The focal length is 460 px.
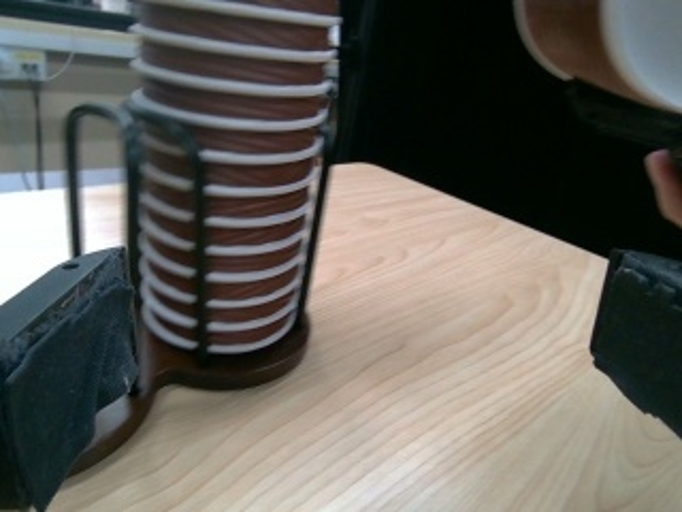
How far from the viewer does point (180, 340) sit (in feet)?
0.76

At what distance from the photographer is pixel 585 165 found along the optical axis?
1072mm

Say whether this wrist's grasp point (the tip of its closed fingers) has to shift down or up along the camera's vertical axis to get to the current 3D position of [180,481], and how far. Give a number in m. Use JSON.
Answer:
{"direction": "down", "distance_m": 0.084}

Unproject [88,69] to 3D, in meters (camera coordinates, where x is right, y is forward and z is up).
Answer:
(-0.741, 1.310, 0.547)

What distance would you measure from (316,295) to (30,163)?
136.2cm

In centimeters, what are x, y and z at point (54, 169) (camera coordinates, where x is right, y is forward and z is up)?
(-87.8, 136.2, 26.4)

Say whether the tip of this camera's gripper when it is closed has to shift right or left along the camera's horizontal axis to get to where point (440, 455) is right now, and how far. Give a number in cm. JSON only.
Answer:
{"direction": "right", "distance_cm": 4.4}

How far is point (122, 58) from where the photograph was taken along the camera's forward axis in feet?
4.47

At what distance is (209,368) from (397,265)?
0.719 ft

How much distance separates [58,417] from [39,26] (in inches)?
59.02

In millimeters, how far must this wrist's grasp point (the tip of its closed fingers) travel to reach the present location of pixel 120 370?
55

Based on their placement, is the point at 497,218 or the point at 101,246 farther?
the point at 497,218

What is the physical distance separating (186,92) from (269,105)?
3.3 centimetres

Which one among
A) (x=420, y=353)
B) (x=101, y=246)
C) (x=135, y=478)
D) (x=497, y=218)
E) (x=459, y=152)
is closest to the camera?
(x=135, y=478)

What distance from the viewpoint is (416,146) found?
1533 millimetres

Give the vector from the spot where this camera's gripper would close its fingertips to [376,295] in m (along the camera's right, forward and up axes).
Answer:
(0.023, 0.239, -0.022)

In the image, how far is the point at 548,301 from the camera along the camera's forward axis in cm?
39.5

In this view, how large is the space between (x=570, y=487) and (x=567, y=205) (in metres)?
1.02

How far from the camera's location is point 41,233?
13.75 inches

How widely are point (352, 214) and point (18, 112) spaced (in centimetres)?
122.3

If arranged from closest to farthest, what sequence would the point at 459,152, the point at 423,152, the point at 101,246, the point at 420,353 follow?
the point at 420,353
the point at 101,246
the point at 459,152
the point at 423,152

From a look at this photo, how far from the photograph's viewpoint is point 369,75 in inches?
59.90

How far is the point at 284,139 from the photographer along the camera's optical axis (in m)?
0.20

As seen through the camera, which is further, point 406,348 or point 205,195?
point 406,348

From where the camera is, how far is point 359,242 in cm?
44.1

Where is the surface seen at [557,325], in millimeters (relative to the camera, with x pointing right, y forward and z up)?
(165, 361, -53)

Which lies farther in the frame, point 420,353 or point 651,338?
point 420,353
